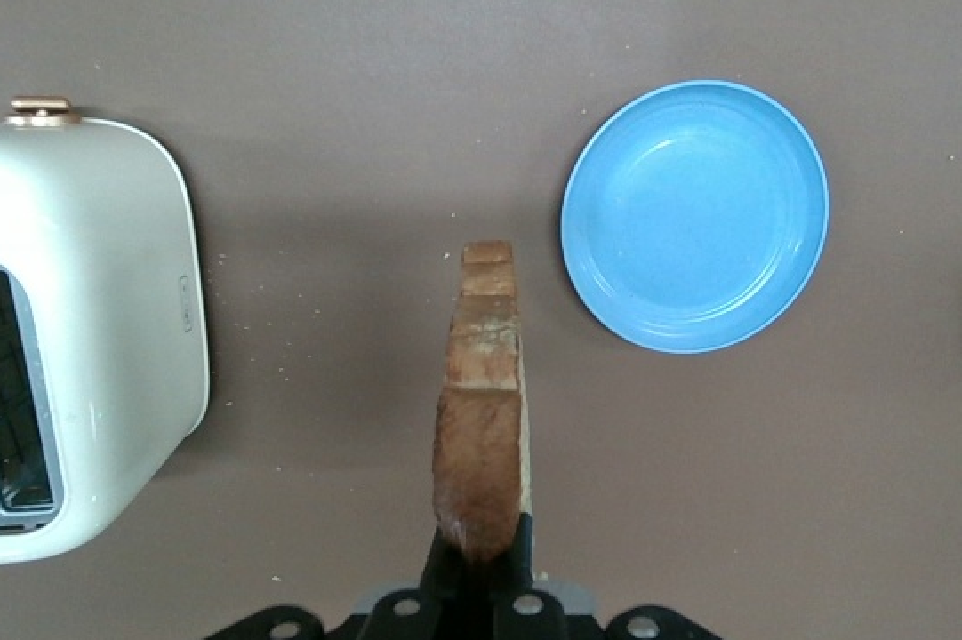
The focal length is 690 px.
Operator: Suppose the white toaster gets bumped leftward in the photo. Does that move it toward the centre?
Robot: no
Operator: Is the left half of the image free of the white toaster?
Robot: no
